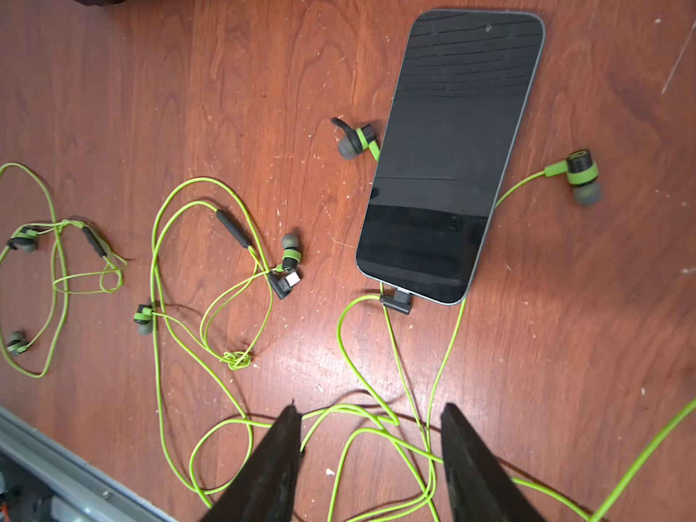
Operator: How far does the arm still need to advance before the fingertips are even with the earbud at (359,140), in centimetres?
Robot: 12.4 centimetres
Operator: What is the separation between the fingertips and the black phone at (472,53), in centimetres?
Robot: 17.3 centimetres
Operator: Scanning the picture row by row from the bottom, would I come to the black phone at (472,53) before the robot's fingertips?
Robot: no
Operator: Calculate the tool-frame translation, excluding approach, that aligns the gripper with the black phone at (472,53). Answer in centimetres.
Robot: 5.2 centimetres to the right / 10.8 centimetres up
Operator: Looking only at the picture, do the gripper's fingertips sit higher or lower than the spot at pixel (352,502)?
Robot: higher
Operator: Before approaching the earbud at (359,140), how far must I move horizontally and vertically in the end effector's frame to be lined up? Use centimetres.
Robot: 1.0 centimetres to the left / 6.7 centimetres up
